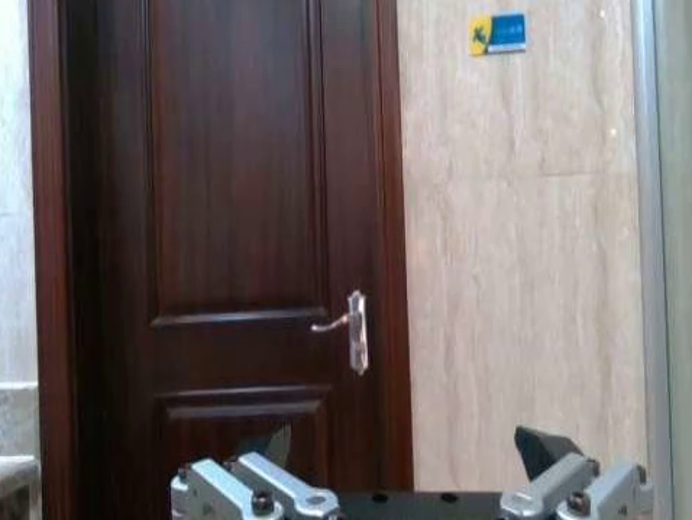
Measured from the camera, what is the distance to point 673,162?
939mm

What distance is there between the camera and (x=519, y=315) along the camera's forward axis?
3.214ft

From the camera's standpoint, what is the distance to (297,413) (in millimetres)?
1117

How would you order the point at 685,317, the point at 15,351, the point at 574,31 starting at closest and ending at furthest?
1. the point at 685,317
2. the point at 574,31
3. the point at 15,351

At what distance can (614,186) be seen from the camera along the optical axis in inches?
38.27

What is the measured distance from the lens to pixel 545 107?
39.40 inches

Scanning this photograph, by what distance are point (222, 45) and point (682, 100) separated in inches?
41.42

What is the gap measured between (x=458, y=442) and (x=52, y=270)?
938 mm

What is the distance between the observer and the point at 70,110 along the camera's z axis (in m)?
1.128

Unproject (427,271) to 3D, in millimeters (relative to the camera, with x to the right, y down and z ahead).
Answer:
(177, 19, 1010)

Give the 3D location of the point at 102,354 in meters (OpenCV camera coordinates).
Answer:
(-0.591, 0.173, 1.177)

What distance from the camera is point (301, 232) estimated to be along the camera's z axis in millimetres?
1147

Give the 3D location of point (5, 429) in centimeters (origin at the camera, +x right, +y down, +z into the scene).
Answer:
(-75.3, 28.3, 108.0)

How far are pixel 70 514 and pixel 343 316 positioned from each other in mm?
686

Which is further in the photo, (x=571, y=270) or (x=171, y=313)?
(x=171, y=313)

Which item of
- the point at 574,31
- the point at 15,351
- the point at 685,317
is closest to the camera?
the point at 685,317

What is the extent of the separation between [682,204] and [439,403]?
1.957 ft

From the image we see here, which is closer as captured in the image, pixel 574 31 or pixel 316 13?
pixel 574 31

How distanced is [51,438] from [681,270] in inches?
54.25

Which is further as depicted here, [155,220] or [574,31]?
[155,220]

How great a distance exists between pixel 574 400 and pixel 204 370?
845 millimetres

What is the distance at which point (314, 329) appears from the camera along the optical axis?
112.4 centimetres

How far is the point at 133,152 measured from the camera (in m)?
1.209
